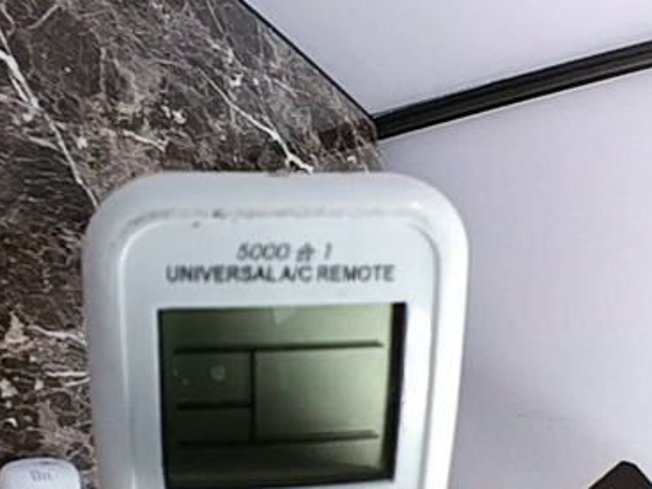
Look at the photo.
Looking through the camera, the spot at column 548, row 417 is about 762 mm away.
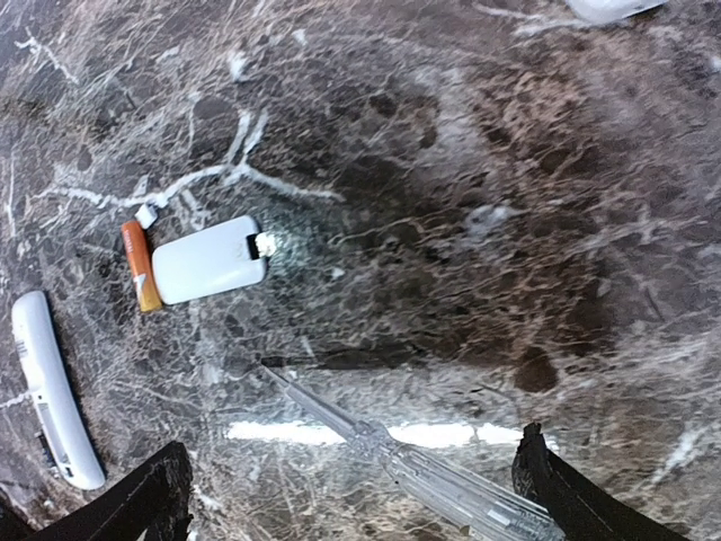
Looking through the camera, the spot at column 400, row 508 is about 140 mm away.
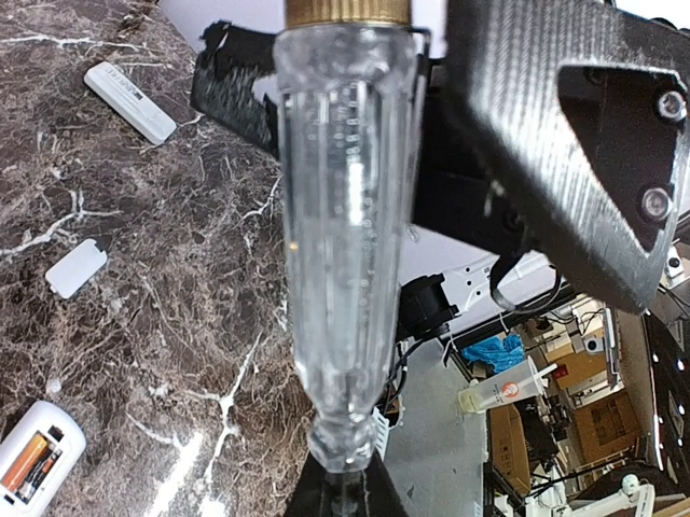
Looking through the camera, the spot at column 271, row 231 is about 502 mm away.
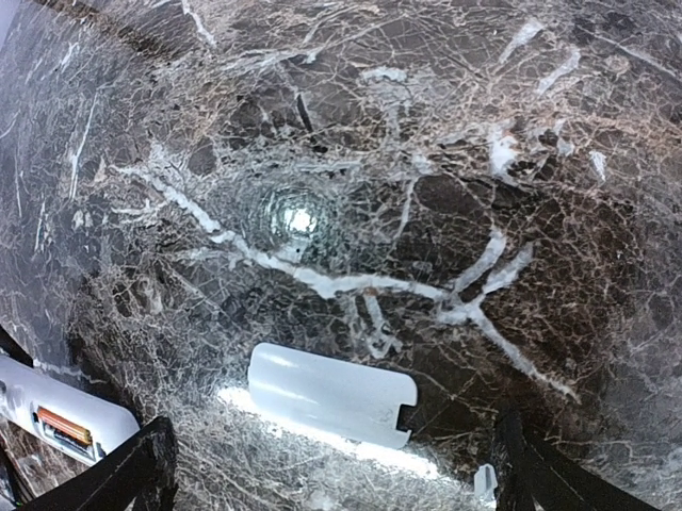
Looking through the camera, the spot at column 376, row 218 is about 112 mm away.
